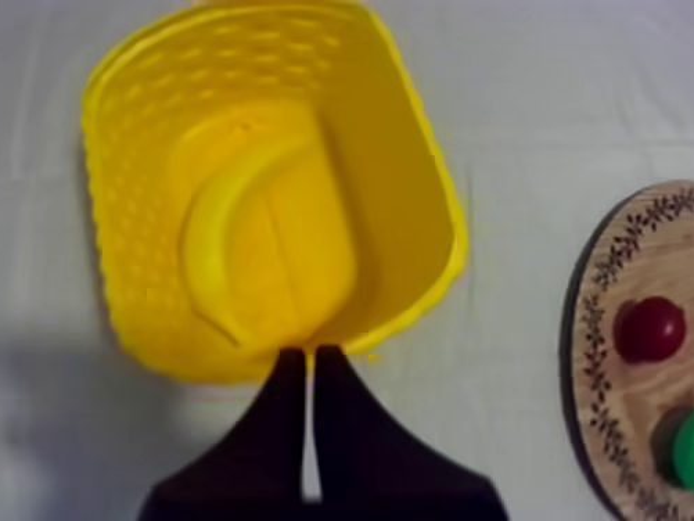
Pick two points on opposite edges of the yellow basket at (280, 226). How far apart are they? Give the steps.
Actual span: about 19.0 cm
Edges: (97, 225), (433, 140)
Span in pixels = sqrt((433 - 97)^2 + (225 - 140)^2) = 347 px
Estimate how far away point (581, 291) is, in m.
0.37
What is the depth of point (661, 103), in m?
0.43
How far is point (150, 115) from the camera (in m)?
0.36
